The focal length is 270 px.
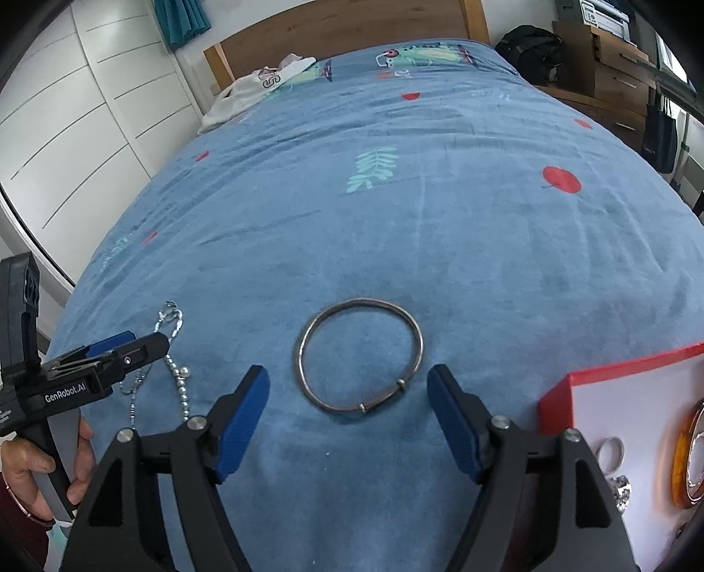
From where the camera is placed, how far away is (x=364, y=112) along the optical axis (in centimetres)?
40.6

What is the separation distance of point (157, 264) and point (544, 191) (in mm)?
430

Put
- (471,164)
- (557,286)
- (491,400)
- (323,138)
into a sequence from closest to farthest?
1. (491,400)
2. (557,286)
3. (471,164)
4. (323,138)

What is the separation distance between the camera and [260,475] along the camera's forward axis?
111 mm

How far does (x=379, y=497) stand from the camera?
94 millimetres

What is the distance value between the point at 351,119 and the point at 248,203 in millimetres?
252

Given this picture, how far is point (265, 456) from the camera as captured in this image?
0.117 metres

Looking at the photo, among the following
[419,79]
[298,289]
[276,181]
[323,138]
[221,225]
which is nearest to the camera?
[298,289]

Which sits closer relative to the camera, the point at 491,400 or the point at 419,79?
the point at 491,400

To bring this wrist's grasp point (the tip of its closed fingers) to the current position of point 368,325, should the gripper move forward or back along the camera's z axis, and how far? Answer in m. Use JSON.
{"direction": "forward", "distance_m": 0.024}

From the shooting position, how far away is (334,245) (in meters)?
0.201

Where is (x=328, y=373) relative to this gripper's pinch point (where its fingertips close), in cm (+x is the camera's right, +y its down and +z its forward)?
(-1.2, 0.5, 1.2)

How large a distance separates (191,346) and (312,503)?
0.463 ft

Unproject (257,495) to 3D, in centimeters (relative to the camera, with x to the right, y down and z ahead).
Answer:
(-4.6, 10.1, 10.4)

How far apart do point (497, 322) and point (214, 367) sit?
177 mm

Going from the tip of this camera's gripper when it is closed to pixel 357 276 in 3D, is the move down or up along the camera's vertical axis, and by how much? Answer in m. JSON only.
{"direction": "up", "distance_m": 0.049}

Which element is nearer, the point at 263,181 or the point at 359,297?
the point at 359,297

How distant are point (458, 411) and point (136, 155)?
63.07 inches

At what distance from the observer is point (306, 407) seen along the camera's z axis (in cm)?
13.1

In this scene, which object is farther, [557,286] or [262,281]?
[262,281]

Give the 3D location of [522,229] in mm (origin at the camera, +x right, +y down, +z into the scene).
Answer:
(128, -49, 164)

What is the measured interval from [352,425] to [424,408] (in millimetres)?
35

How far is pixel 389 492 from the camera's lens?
94 millimetres

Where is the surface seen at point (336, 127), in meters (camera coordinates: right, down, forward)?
(-0.019, -0.273, 0.376)

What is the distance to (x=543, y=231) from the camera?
6.20 inches

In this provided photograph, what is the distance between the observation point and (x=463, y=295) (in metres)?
0.148

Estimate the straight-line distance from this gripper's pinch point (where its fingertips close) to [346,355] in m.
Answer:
0.017
